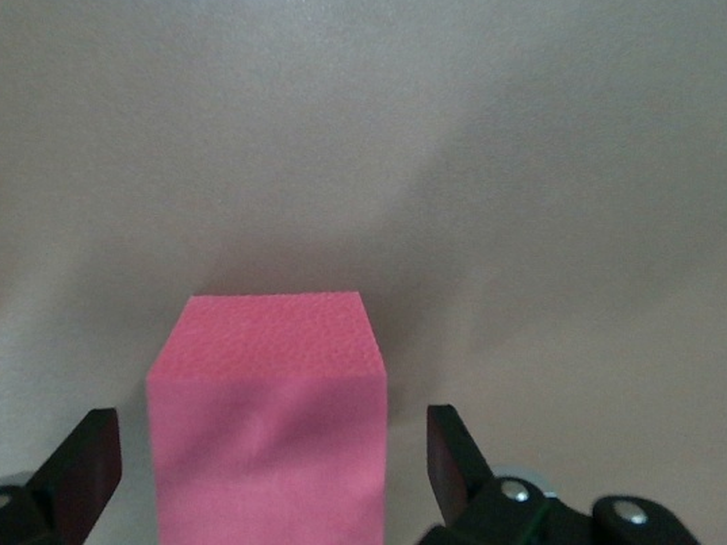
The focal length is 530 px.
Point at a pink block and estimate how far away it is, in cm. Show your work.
Location: (268, 383)
Endpoints: (149, 418), (386, 418)
Span in pixels = 386 − 149 = 237 px
Physical span ≈ 5.8 cm
Depth = focal length × physical span / span in pixels = 530 × 5.8 / 237 = 13.0 cm
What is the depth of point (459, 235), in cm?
18.2
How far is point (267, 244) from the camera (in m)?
0.183
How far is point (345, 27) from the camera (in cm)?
16.8
